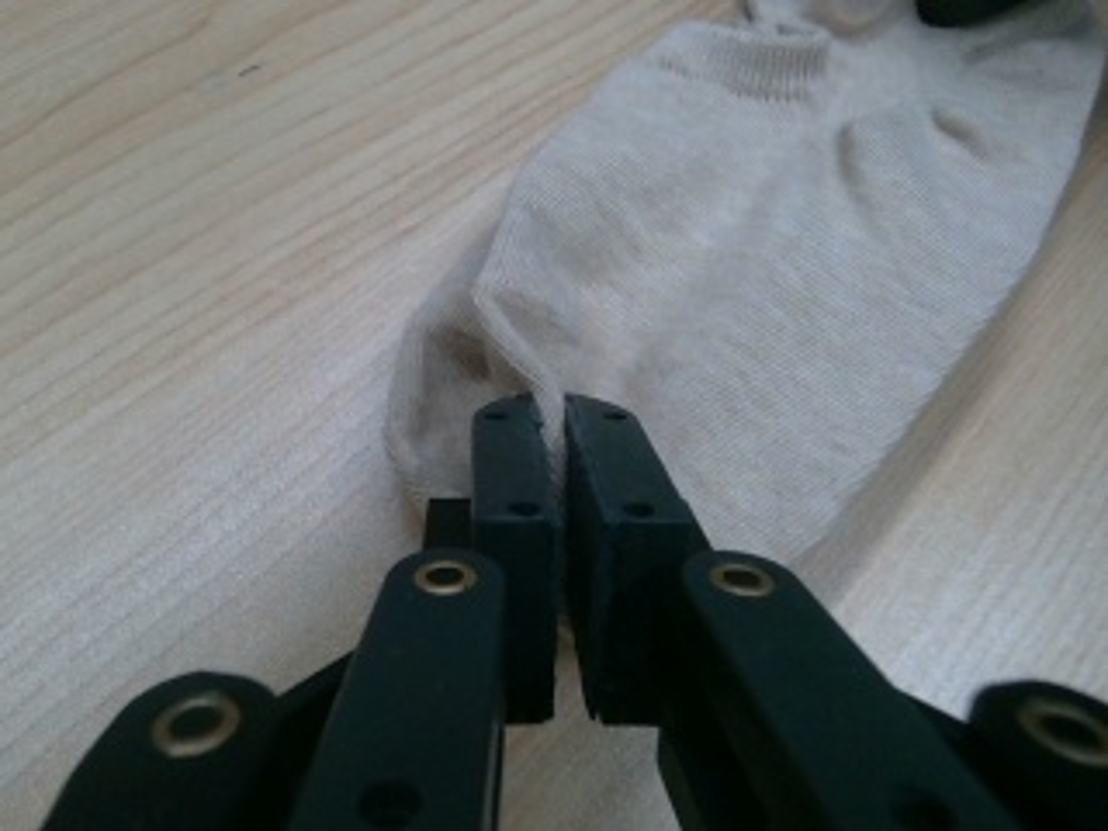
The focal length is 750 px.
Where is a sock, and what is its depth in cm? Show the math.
Position in the image: (753, 264)
Edge pixels: (577, 117), (933, 392)
Apparent size = √((933 − 577)² + (392 − 117)²) = 450 px
Actual size ≈ 9.0 cm
Depth = focal length × actual size / apparent size = 750 × 9.0 / 450 = 15.0 cm
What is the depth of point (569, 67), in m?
0.181
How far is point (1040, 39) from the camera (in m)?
0.180
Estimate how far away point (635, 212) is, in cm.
15.0
